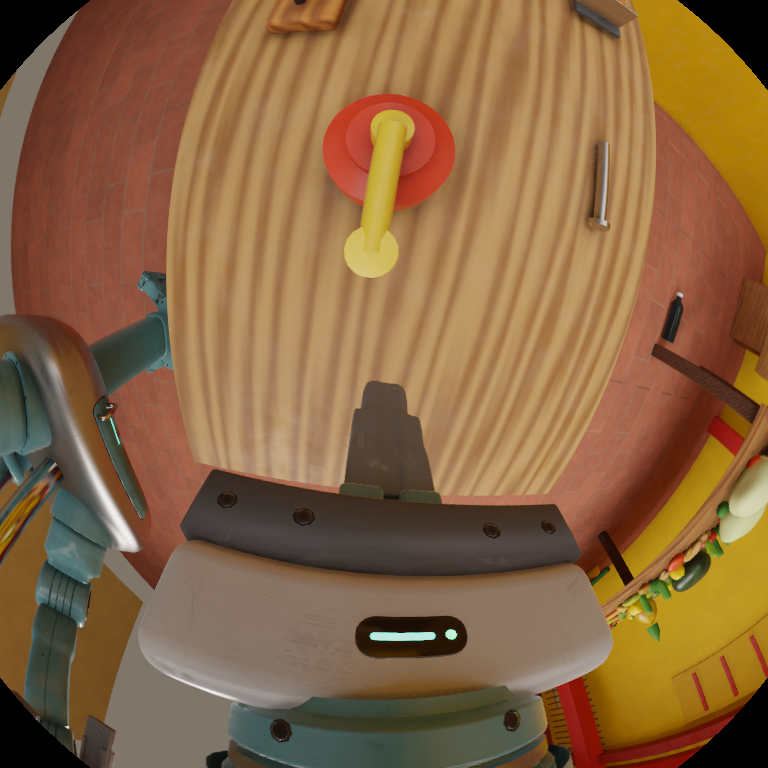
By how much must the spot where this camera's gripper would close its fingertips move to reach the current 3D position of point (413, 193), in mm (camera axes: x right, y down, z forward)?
(25, -164, 45)

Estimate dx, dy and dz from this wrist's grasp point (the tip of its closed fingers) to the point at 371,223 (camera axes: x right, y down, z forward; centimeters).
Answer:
(-0.6, -11.4, 1.4)

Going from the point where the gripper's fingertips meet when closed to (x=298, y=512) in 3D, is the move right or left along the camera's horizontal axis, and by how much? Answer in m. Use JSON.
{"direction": "left", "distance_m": 0.017}

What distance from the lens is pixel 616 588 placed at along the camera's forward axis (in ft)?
7.591

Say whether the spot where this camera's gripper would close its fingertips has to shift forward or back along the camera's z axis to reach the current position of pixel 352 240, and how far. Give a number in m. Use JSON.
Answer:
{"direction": "forward", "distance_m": 0.021}

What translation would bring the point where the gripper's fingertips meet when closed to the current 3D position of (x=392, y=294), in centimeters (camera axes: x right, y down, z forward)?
(1.0, -10.1, 12.9)

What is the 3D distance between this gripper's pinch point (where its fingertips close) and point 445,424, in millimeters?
219

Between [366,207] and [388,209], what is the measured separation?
14 mm

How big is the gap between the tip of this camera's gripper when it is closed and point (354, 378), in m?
0.173

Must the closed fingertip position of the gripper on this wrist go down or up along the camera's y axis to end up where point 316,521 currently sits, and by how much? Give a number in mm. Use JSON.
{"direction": "down", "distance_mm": 18}

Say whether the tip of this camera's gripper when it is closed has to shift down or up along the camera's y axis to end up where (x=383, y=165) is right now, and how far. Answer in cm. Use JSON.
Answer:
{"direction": "up", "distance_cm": 15.0}

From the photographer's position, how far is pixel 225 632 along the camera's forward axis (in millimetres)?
29

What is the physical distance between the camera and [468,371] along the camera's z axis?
323 millimetres

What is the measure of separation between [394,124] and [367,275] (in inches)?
4.28

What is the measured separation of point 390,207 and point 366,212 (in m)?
0.016

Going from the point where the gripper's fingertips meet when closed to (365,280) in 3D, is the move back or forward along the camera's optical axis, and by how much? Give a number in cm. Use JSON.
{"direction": "forward", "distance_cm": 12.2}

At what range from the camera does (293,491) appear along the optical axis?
62 mm

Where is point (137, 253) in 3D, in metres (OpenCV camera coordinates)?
(-1.133, -0.600, 0.903)

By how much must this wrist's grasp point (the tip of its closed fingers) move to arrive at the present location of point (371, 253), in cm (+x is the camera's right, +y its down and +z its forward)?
(-0.7, -9.7, 2.4)

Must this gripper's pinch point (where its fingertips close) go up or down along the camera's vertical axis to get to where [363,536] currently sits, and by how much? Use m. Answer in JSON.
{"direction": "down", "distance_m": 0.020}
